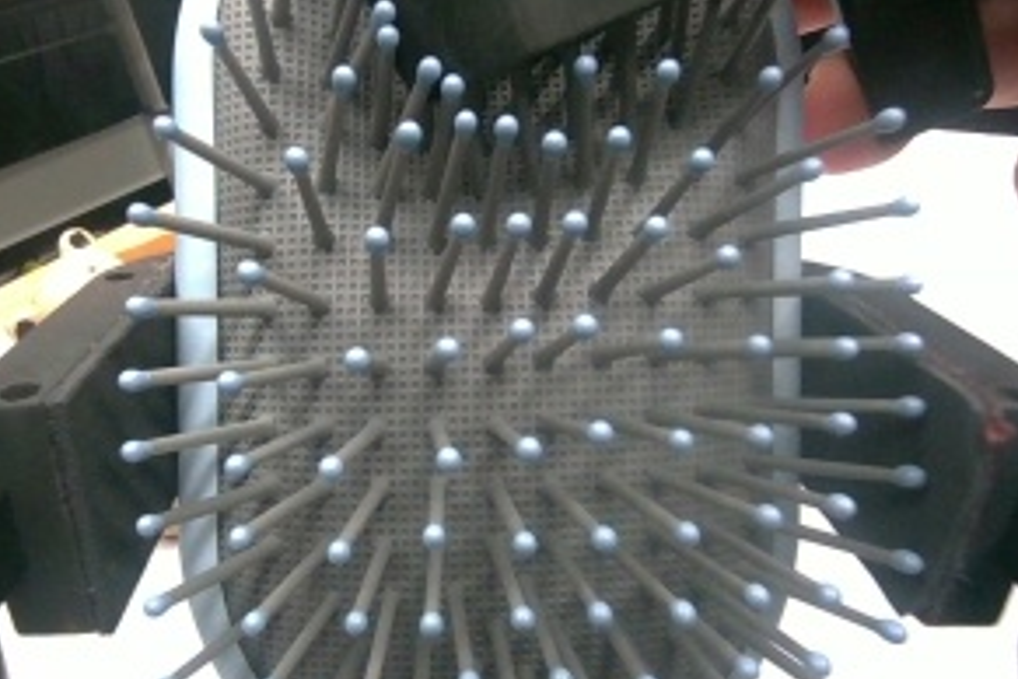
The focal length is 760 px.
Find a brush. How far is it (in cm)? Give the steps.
Position in the image: (498, 418)
Opposite edges: (180, 351), (918, 351)
Span in pixels = 918 - 180 = 738 px
Real span ~ 8.2 cm
Depth = focal length * real span / span in pixels = 760 * 8.2 / 738 = 8.4 cm
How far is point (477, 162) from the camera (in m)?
0.095
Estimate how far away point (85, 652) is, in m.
0.227
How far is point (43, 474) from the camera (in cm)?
7.2
